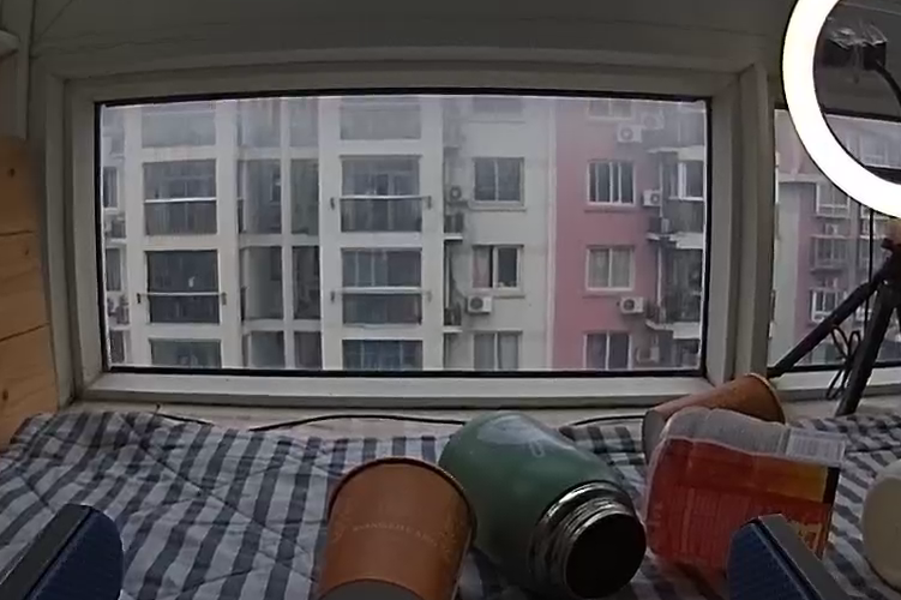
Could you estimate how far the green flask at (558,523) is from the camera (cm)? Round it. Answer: Depth: 33 centimeters.
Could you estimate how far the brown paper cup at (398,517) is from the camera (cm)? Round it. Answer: Depth: 31 centimeters.
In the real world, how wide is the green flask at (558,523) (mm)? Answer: The green flask at (558,523): about 71 millimeters.
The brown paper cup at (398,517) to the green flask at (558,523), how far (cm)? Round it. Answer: Around 8 centimeters.
